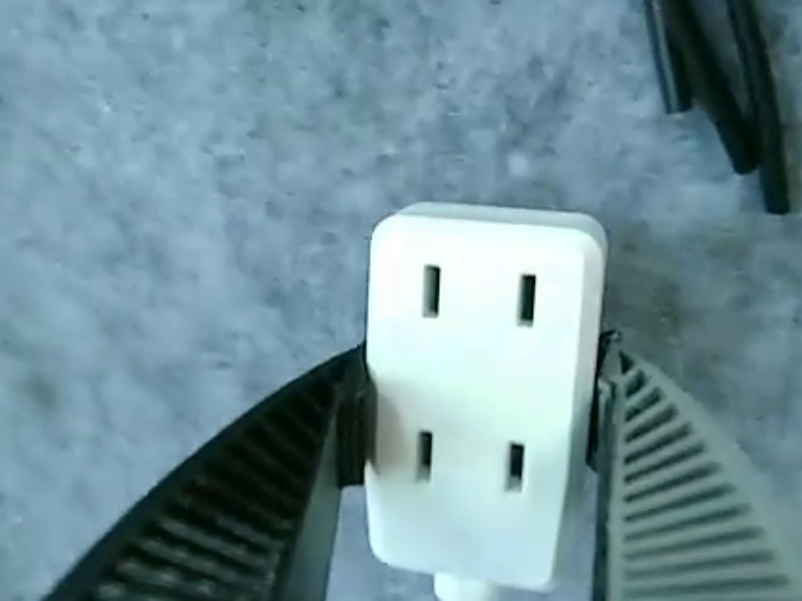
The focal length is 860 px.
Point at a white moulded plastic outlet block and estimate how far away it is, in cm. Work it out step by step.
Pixel: (486, 294)
Endpoints: (377, 401), (587, 416)
Size in the image = sqrt((587 - 377)^2 + (416 - 401)^2) = 211 px
Physical size ≈ 3.0 cm
Depth = focal length * physical size / size in the image = 860 * 3.0 / 211 = 12.2 cm
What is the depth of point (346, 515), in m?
0.167
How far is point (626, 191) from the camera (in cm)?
12.9
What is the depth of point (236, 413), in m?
0.163
